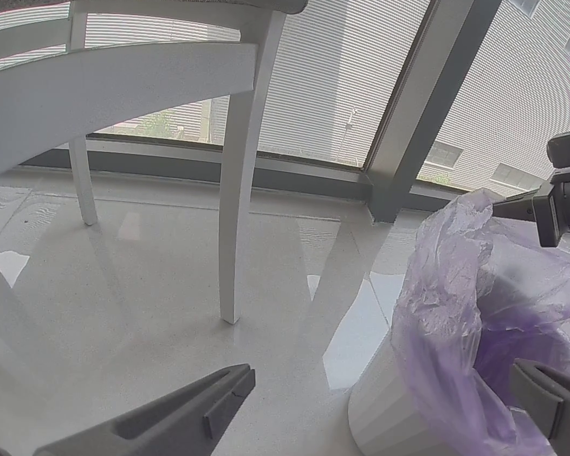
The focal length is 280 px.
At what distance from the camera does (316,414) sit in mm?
349

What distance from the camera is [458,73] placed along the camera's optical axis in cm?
47.2

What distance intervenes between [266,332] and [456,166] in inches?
31.70

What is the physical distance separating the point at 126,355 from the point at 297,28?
698 millimetres

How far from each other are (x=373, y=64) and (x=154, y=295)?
68.8 centimetres

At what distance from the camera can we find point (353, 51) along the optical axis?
0.60 metres

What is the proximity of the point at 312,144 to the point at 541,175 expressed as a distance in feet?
3.22

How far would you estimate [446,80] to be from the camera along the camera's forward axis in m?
0.48

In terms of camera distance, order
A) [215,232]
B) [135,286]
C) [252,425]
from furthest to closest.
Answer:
[215,232], [135,286], [252,425]

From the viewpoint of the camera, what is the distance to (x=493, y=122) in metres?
0.70

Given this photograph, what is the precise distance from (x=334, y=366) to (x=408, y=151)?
490mm

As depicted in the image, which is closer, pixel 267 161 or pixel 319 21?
pixel 319 21

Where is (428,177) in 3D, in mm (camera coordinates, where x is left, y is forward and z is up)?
(-469, 843, 173)

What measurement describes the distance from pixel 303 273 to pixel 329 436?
299mm

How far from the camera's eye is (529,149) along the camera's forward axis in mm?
760

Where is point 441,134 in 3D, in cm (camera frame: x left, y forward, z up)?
(-46.3, 73.8, 29.5)

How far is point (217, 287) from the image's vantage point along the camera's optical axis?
1.631 ft

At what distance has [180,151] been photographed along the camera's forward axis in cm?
69.8

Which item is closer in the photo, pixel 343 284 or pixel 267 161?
pixel 343 284

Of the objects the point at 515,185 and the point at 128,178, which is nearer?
the point at 128,178

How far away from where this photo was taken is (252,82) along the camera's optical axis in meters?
0.22

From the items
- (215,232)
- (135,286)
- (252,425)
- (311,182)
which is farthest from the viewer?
(311,182)

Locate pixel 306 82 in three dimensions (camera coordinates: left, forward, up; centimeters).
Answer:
(-3.7, 65.3, 35.8)
